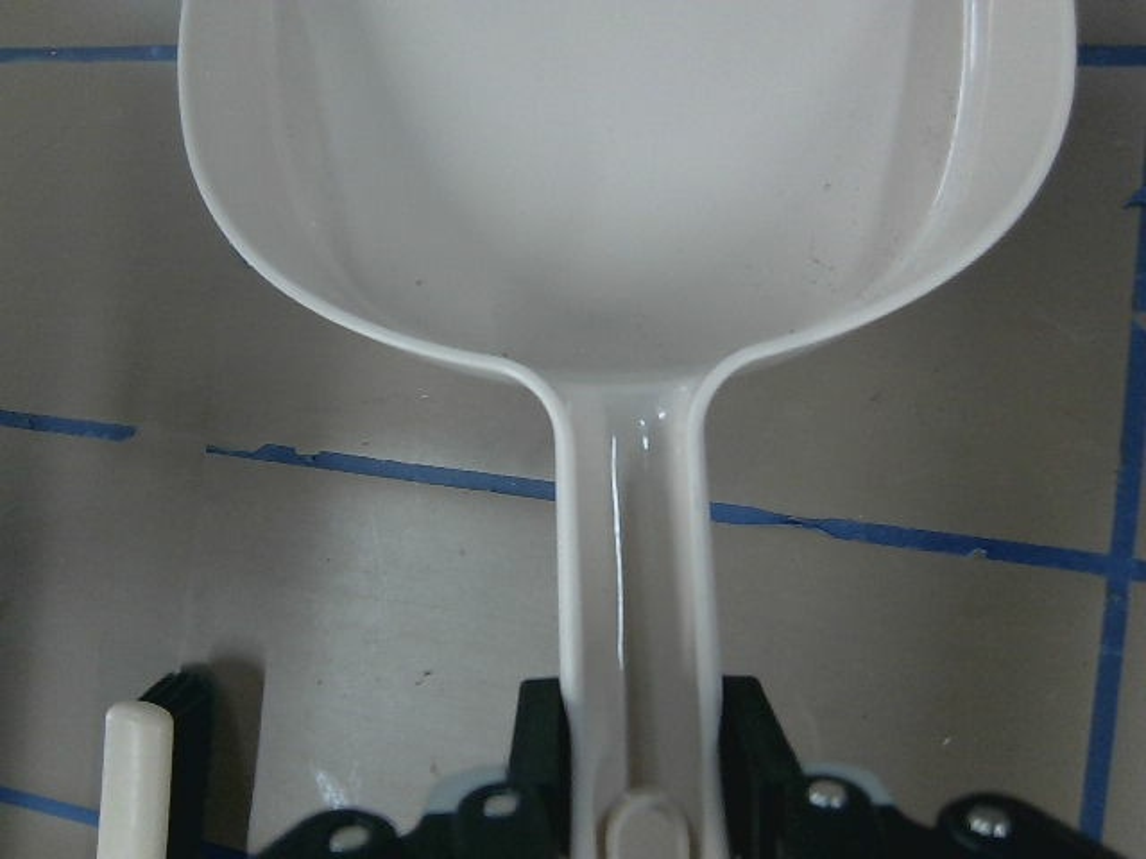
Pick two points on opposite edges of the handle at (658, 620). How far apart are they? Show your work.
Actual size ≈ 2.8 cm
Endpoints: (561, 624), (713, 619)
Size in pixels = √((713 - 561)² + (624 - 619)²) = 152 px
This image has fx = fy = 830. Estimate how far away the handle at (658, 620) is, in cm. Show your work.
Distance = focal length × actual size / size in pixels = 830 × 2.8 / 152 = 15.3 cm
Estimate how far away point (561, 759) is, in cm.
13.5
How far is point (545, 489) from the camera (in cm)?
43.3
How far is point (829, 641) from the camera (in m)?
0.402
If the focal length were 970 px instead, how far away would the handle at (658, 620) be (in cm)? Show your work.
Distance = focal length × actual size / size in pixels = 970 × 2.8 / 152 = 17.9 cm
